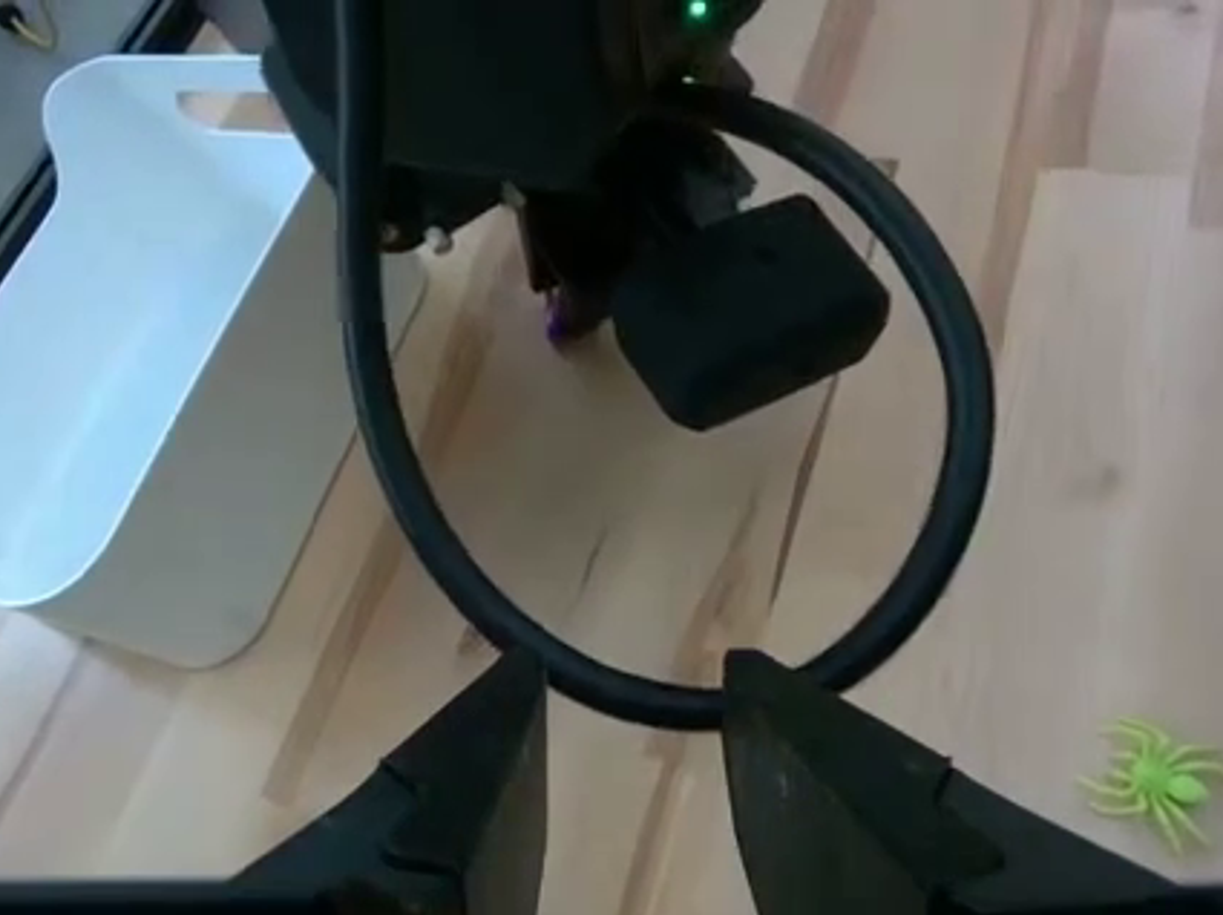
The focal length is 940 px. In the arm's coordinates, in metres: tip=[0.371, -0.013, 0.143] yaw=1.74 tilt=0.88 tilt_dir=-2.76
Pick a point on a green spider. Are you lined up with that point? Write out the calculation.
Green spider: pixel (1155, 775)
Where the gripper would land, going straight down: (737, 878)
Error right in the picture ≈ 0.101 m
Error up in the picture ≈ 0.018 m
Picture right, in the arm's axes = (cos(yaw), sin(yaw)) = (cos(1.74), sin(1.74)) = (-0.168, 0.986)
Picture up, in the arm's axes = (-sin(yaw), cos(yaw)) = (-0.986, -0.168)
Move = error right × picture right + error up × picture up = 0.101 × (-0.168, 0.986) + 0.018 × (-0.986, -0.168) = (-0.035, 0.097) m
Target = tip + move = (0.371, -0.013) + (-0.035, 0.097) = (0.336, 0.084) m
Length of the move = √((-0.035)² + 0.097²) = 0.103 m
Lined up (within 0.02 m)? 0.103 ≥ 0.02, so no
